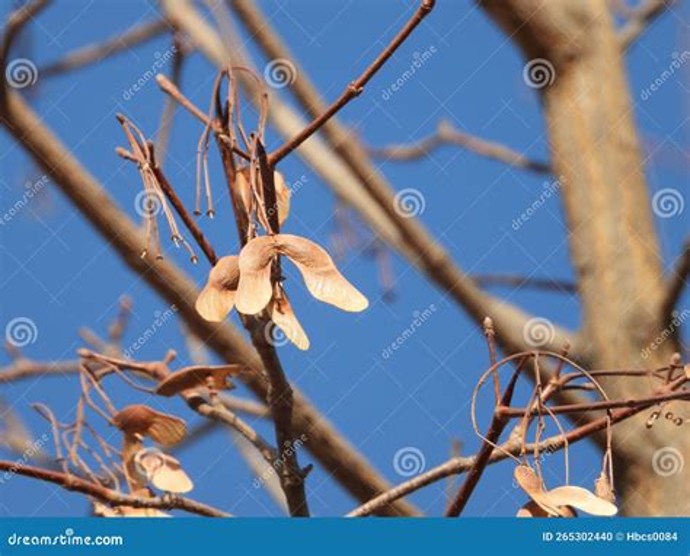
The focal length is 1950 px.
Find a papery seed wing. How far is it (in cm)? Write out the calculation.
Position in the image: (322, 274)
Edges: (280, 235), (361, 310)
Size in the image = √((361 − 280)² + (310 − 235)²) = 110 px
Physical size ≈ 3.5 cm
Distance from the camera = focal length × physical size ÷ size in the image = 1950 × 3.5 ÷ 110 = 62.0 cm
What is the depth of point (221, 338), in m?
0.829
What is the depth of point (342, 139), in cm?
89.8
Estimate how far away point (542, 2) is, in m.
0.908
